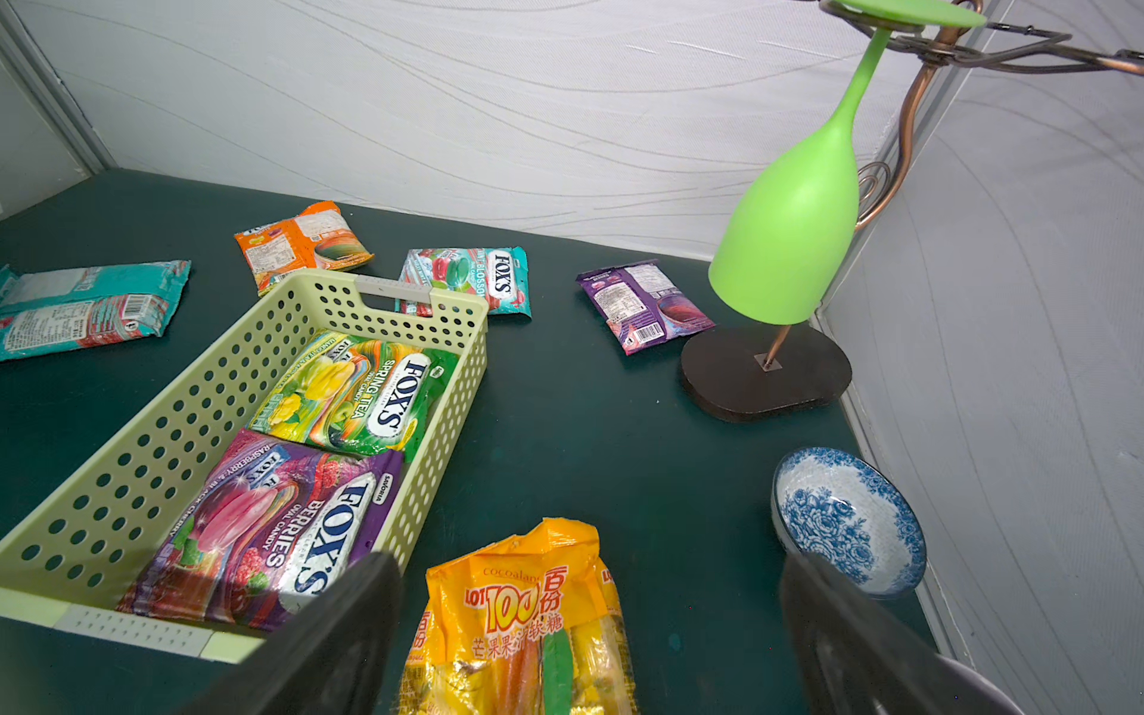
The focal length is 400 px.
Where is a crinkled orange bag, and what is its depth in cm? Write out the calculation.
Location: (518, 642)
Opposite edges: (422, 616), (621, 616)
Span in pixels = 621 - 422 = 199 px
Physical span ≈ 13.0 cm
Depth = focal length × physical span / span in pixels = 400 × 13.0 / 199 = 26.1 cm
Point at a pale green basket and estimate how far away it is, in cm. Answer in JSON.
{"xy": [109, 549], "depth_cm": 28.1}
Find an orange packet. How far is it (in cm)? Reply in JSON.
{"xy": [311, 239], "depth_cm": 54.7}
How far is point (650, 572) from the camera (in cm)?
34.1
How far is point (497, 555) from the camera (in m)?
0.289
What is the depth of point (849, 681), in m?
0.065
